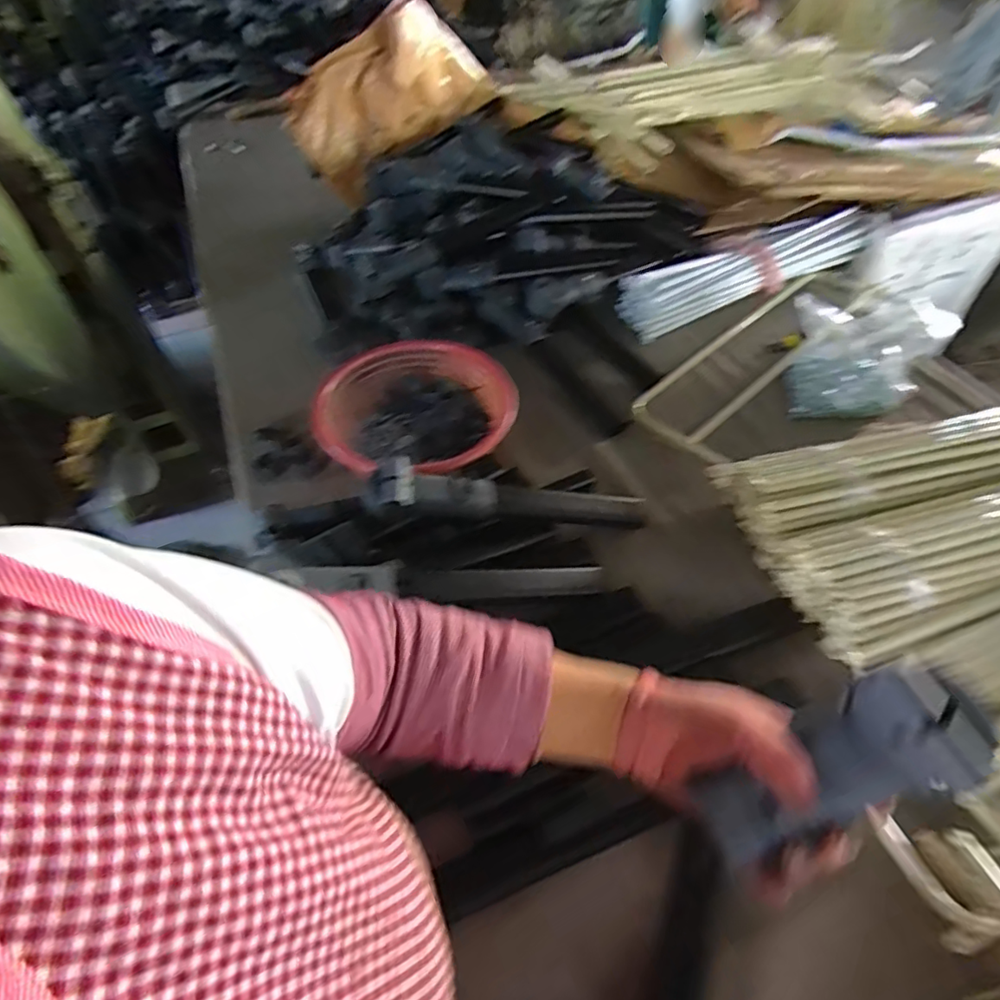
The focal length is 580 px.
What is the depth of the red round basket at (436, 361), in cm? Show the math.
Endpoints: (310, 413), (519, 403)
Actual size ≈ 34.3 cm
Size in pixels = √((519 − 310)² + (413 − 403)²) = 209 px
Distance = focal length × actual size ÷ size in pixels = 580 × 34.3 ÷ 209 = 95.2 cm
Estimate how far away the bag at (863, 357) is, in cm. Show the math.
Endpoints: (799, 326), (962, 326)
Actual size ≈ 28.4 cm
Size in pixels = 962 − 799 = 163 px
Distance = focal length × actual size ÷ size in pixels = 580 × 28.4 ÷ 163 = 101.1 cm
